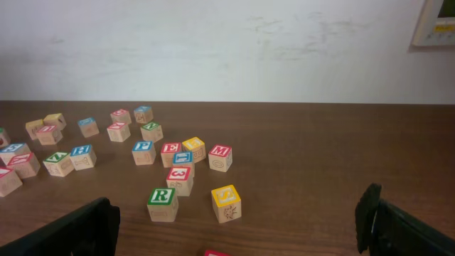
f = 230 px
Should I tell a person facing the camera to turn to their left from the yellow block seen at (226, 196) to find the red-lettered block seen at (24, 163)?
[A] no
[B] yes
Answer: A
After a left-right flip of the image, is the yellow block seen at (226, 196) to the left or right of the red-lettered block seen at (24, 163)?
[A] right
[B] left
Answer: B
